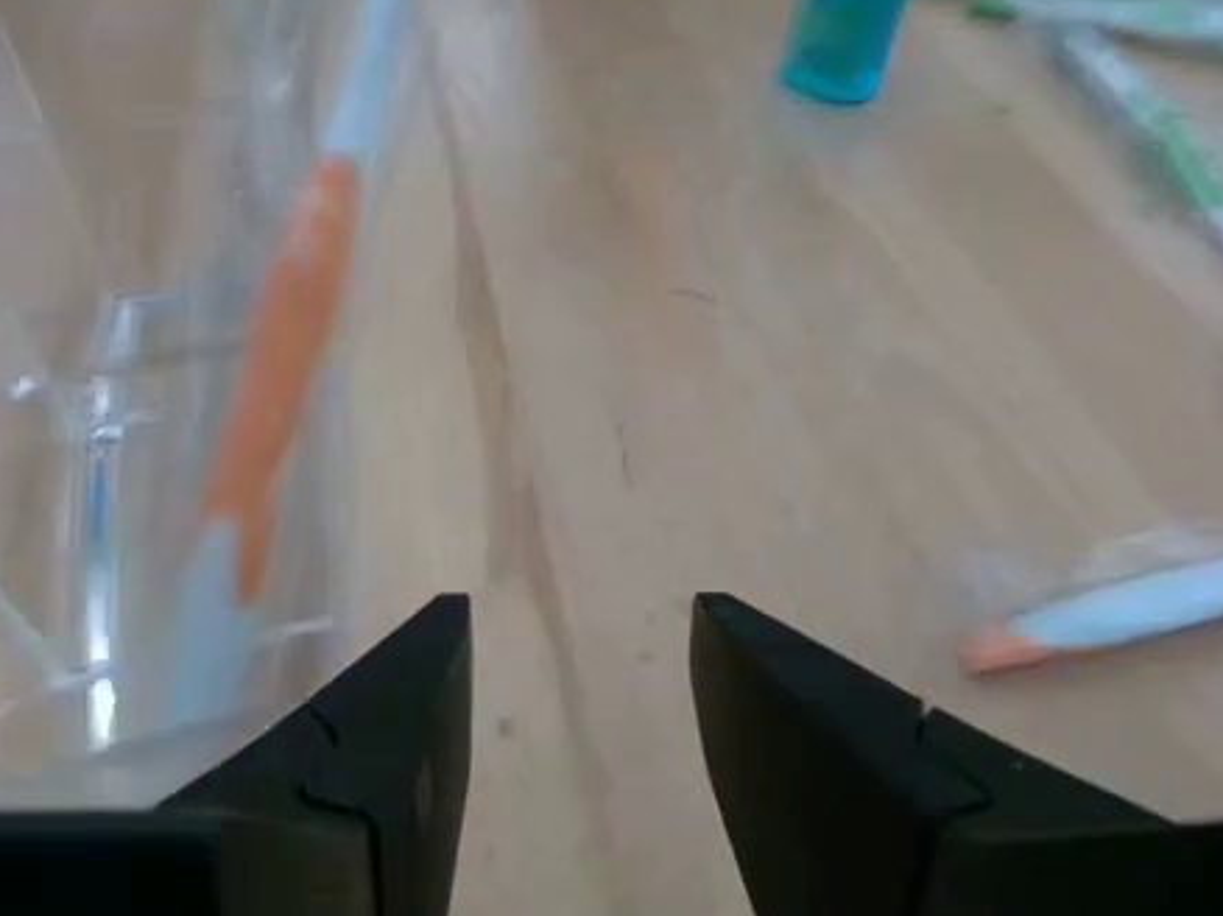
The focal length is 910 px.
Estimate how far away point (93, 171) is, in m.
0.296
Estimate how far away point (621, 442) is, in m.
0.217
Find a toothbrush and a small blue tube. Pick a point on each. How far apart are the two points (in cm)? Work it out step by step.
Toothbrush: at (305, 275), depth ~ 26.0 cm
Small blue tube: at (853, 6), depth ~ 29.2 cm
Offset across the image ~ 19.6 cm
Depth offset = 29.2 - 26.0 = 3.2 cm
Straight-line distance = sqrt(offset across the image**2 + depth offset**2) = sqrt(19.6**2 + 3.2**2) = 19.9 cm
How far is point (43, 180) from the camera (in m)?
0.294
